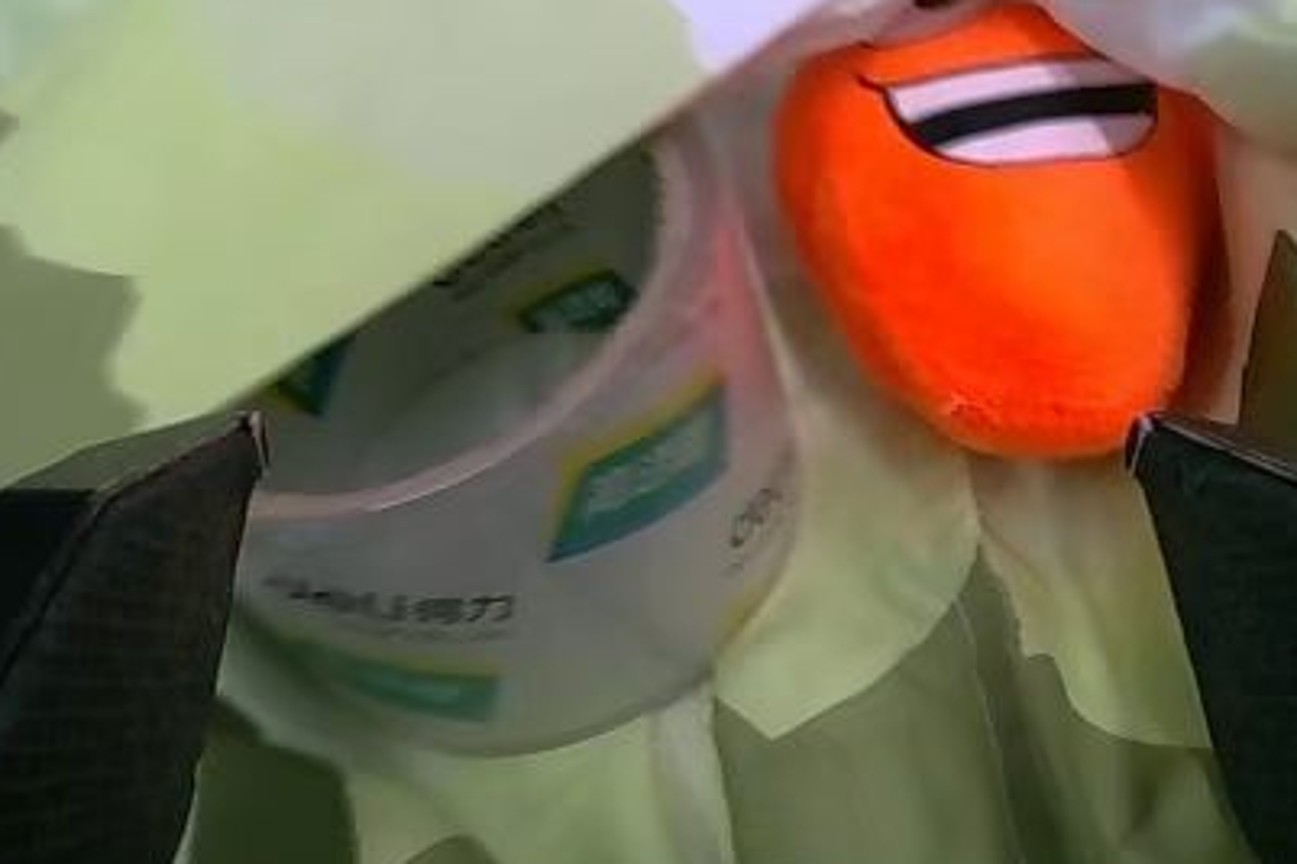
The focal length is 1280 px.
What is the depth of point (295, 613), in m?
0.131
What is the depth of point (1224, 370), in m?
0.146
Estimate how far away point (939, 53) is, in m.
0.149
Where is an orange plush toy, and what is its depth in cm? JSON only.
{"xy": [1004, 228], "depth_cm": 14.1}
